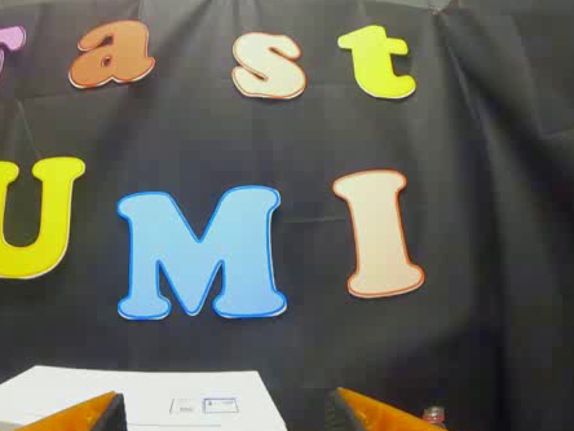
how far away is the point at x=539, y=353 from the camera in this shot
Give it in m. 0.648 m
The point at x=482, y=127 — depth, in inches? 36.6 in
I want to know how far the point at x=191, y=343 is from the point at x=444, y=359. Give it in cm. 50.8 cm
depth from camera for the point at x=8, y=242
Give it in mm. 794 mm
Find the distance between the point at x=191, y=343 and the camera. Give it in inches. 31.2 in
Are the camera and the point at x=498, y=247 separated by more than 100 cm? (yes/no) No
